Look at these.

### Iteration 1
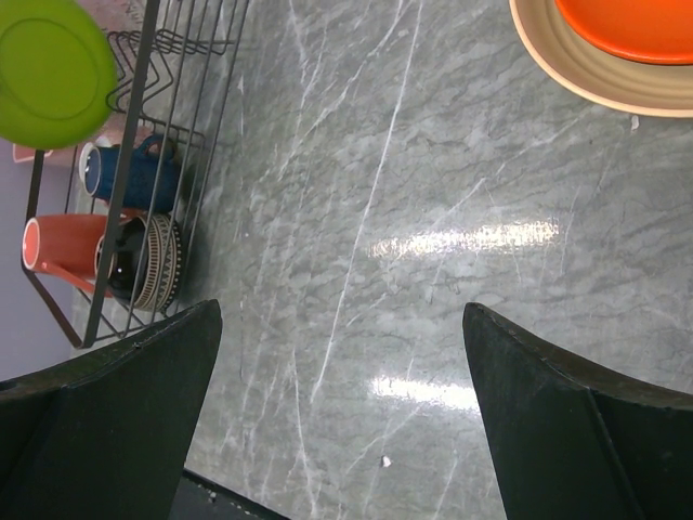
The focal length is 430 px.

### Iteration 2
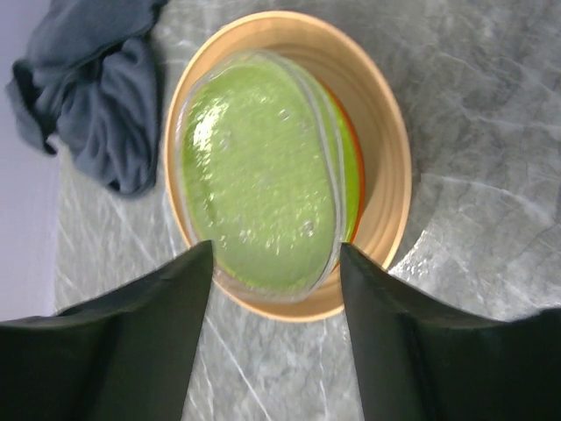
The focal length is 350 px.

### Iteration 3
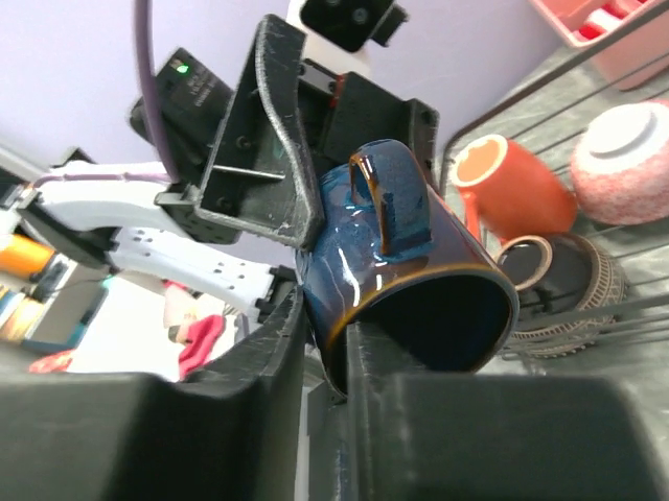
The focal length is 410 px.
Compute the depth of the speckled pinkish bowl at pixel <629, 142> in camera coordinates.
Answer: 12.4 in.
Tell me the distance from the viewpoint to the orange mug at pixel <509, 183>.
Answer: 14.0 in.
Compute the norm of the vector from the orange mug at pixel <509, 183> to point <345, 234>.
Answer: 10.8 in.
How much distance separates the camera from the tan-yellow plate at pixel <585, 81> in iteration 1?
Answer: 8.3 in.
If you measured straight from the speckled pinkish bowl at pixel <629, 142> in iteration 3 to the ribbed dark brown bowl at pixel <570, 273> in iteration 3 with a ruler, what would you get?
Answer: 4.5 in.
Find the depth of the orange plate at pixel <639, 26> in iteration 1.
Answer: 7.9 in.
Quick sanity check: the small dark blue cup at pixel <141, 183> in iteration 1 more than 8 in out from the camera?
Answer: Yep.
